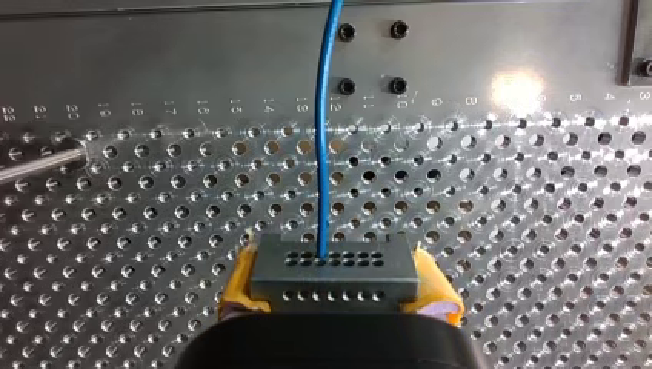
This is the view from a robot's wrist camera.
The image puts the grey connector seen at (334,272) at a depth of 119 mm.
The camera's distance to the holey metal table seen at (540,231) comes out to 294 mm.
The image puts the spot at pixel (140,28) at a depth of 269 mm.
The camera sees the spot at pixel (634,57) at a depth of 262 mm.
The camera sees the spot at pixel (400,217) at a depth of 294 mm.
